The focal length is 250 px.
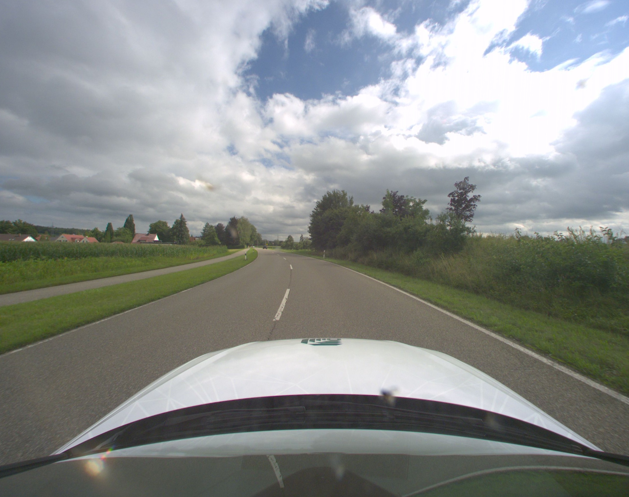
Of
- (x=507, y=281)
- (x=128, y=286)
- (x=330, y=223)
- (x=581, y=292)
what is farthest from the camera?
(x=330, y=223)

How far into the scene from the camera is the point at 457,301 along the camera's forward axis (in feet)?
20.9

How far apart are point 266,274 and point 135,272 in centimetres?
922

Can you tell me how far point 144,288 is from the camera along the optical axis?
9952mm

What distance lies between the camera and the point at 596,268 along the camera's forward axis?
572 centimetres

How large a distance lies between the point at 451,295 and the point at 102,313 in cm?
961

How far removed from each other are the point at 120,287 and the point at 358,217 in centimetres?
2336

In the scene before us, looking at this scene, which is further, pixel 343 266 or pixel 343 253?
pixel 343 253

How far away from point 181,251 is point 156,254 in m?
8.46

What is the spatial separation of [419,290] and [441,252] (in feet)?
21.3

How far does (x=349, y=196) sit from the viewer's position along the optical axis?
4625 cm

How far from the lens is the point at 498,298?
7.01m

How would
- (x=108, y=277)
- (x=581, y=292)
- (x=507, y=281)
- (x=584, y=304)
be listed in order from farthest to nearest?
(x=108, y=277) > (x=507, y=281) > (x=581, y=292) > (x=584, y=304)

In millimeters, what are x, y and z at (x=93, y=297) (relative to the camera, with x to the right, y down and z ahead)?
(-7225, 1572, 8175)

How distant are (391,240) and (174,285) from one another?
14468mm

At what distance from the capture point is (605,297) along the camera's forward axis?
17.6 ft

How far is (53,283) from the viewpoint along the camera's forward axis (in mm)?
11165

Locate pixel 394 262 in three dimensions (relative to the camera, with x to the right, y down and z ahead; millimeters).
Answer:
(4870, 807, 14770)

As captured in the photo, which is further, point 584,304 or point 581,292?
point 581,292

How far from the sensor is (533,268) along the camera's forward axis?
285 inches

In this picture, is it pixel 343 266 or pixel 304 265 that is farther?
pixel 304 265

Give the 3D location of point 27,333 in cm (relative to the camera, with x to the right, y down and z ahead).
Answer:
(-523, 153, 458)

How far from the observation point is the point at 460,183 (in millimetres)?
20030
